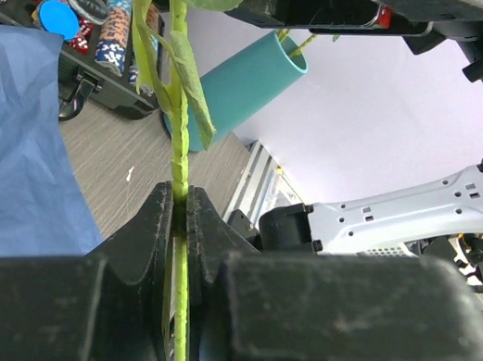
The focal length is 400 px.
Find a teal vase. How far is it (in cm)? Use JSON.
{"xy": [257, 73], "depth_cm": 52.6}
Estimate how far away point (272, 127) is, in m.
0.798
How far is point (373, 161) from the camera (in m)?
0.760
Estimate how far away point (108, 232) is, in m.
0.460
